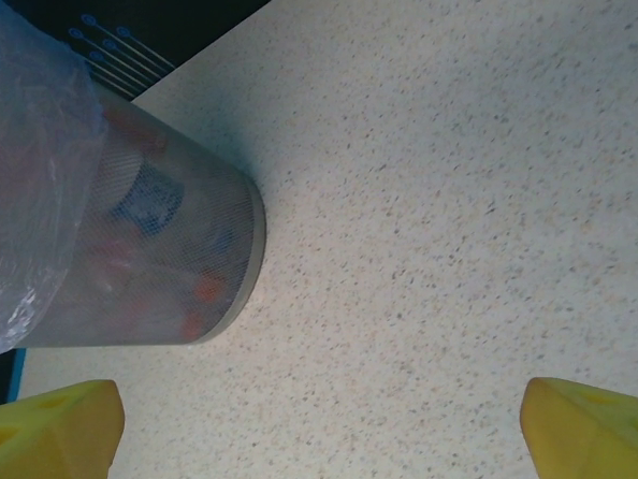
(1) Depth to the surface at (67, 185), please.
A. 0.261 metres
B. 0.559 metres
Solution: A
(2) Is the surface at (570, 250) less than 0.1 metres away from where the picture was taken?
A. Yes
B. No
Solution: B
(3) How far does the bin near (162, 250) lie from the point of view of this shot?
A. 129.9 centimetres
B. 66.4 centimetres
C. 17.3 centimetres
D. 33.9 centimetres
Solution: D
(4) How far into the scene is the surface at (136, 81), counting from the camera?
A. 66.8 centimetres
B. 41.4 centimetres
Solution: A
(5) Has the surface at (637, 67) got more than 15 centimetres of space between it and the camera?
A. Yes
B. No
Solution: A
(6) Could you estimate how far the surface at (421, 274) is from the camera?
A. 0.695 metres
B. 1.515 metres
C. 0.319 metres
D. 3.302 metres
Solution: C
